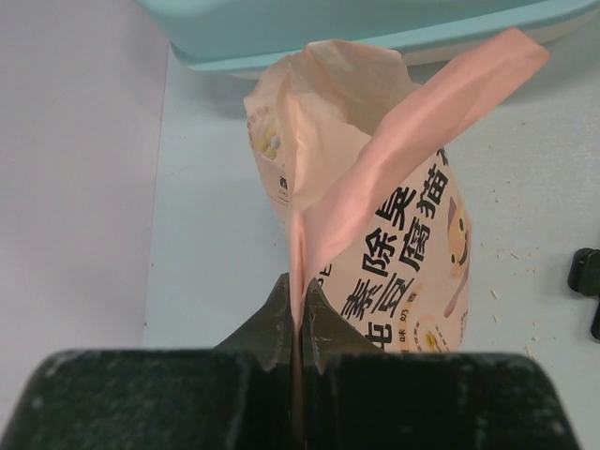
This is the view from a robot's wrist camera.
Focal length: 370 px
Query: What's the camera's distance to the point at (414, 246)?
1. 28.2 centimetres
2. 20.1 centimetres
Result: 2.
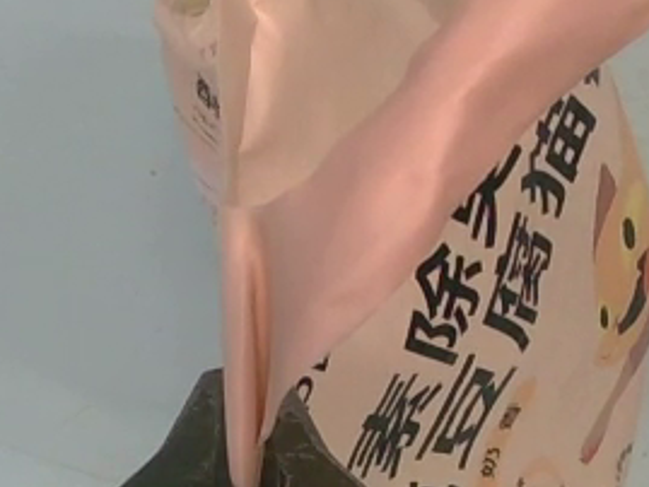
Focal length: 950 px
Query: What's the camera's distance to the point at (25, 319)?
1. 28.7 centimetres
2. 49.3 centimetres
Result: 2.
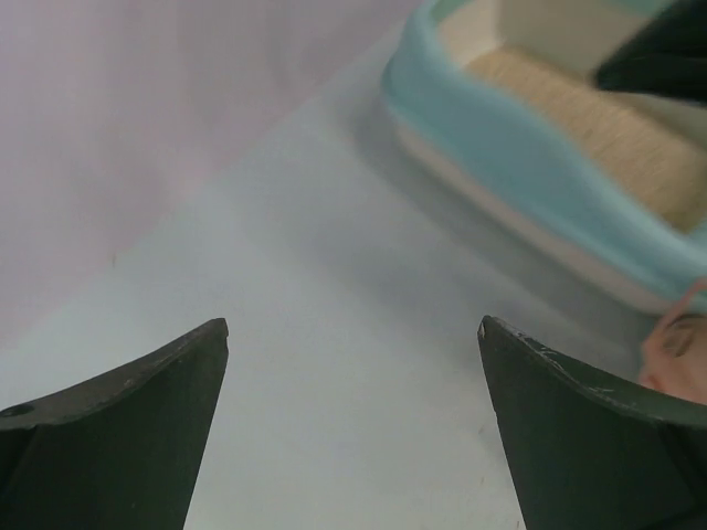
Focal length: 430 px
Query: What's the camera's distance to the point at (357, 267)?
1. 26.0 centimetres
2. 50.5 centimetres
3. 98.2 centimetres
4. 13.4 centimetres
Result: 2.
